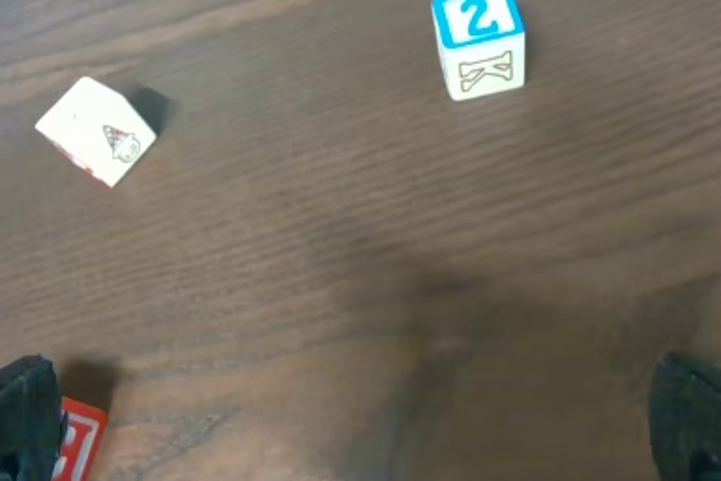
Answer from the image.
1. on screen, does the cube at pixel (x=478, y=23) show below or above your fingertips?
above
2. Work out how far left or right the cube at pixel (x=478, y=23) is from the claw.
4.7 centimetres right
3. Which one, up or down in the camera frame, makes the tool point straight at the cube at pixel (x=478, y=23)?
up
